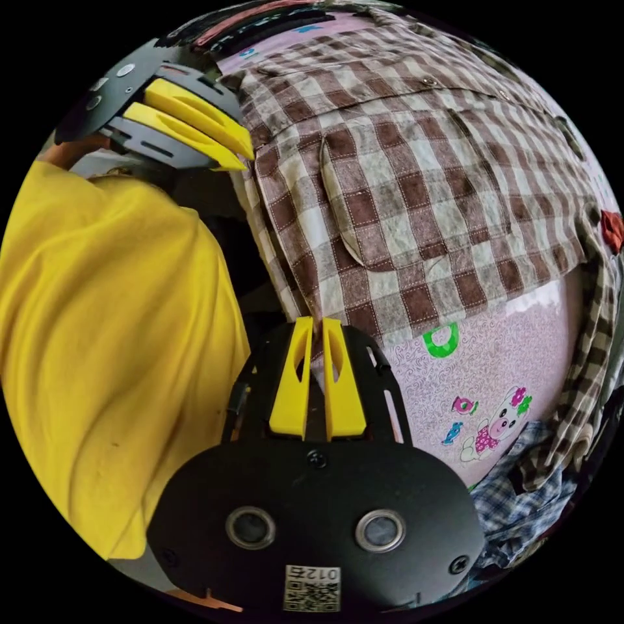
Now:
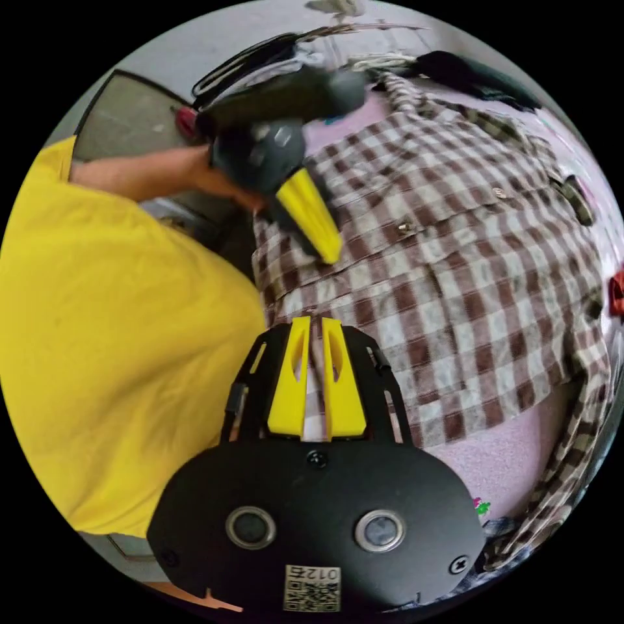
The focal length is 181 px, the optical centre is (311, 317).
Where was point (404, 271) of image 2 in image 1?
[422, 110]
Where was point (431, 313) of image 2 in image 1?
[460, 148]
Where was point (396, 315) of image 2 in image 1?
[424, 142]
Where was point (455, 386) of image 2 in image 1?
[502, 227]
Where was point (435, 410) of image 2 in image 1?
[490, 254]
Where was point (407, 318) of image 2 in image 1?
[437, 146]
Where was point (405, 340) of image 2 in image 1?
[440, 167]
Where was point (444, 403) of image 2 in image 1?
[497, 247]
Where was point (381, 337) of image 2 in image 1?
[413, 160]
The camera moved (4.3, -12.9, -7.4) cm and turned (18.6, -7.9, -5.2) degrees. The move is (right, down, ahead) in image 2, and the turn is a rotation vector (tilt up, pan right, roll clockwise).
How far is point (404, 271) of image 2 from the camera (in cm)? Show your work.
In image 1: (422, 110)
Lens distortion: too large to triangulate
Estimated depth ≈ 22.4 cm
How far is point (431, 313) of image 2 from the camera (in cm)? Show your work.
In image 1: (460, 148)
Lens distortion: too large to triangulate
Estimated depth ≈ 20.4 cm
